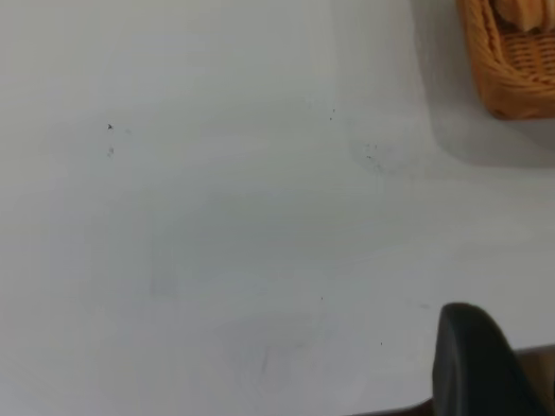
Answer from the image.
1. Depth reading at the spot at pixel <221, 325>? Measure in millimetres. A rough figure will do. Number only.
422
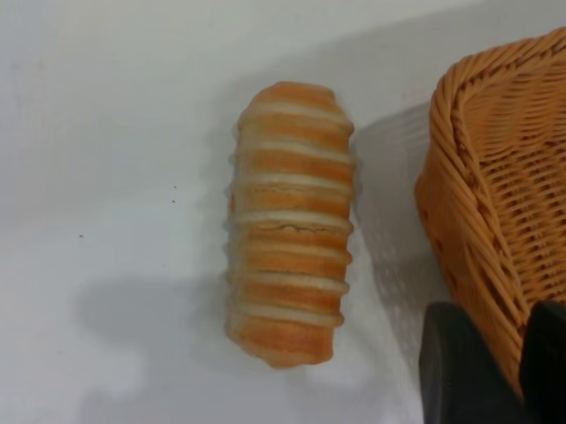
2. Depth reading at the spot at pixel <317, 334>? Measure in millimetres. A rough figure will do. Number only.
256
